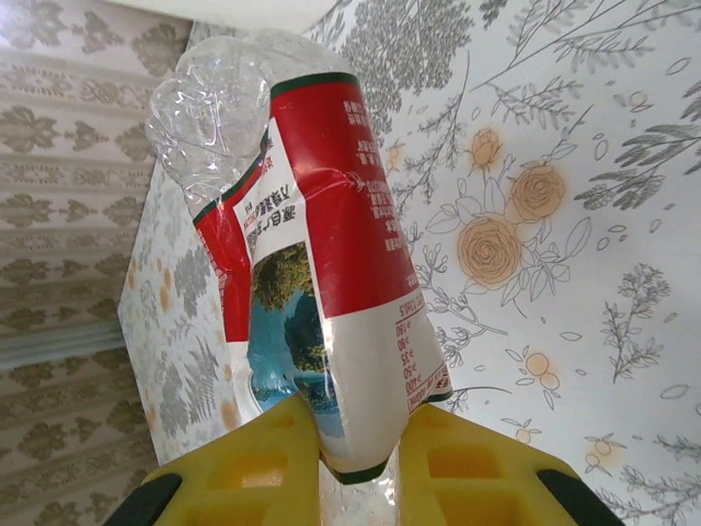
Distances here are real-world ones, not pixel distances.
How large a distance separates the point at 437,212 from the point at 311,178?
0.20 meters

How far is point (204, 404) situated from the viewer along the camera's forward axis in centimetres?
57.2

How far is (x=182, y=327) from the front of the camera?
0.61 m

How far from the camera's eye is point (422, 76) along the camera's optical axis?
261 mm

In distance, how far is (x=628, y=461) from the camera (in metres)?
0.19

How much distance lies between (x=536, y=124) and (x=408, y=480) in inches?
7.71

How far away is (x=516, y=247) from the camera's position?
225 mm

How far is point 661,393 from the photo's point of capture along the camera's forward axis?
182mm

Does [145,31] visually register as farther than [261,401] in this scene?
Yes

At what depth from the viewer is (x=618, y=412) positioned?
195 mm

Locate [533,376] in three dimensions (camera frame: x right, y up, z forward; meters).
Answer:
(0.095, -0.060, 0.224)

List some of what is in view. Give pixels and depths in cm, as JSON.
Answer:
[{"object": "red label", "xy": [338, 241], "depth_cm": 7.0}]

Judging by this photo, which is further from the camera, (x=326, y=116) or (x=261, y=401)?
(x=261, y=401)

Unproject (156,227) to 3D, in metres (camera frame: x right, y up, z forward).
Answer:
(-0.306, 0.055, 0.659)

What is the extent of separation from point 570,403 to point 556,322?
41mm

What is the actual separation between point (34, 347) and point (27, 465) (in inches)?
8.44

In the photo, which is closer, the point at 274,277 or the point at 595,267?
the point at 274,277

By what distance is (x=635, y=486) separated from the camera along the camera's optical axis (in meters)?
0.19
